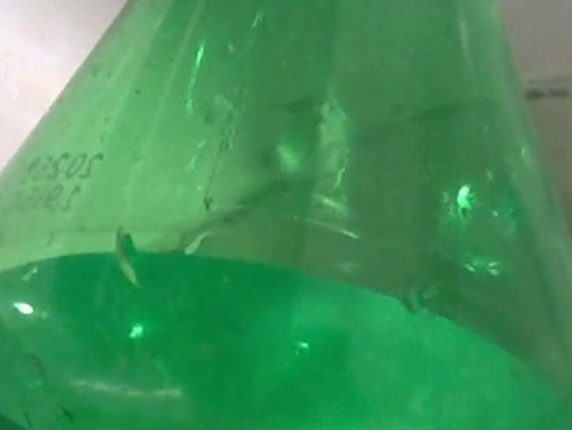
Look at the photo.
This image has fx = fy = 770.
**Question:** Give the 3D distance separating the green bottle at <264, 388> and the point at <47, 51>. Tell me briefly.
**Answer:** roughly 0.425 m

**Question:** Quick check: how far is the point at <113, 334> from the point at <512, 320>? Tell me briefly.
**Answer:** roughly 0.033 m

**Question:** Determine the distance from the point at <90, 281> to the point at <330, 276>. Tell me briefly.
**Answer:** Somewhere around 0.019 m.

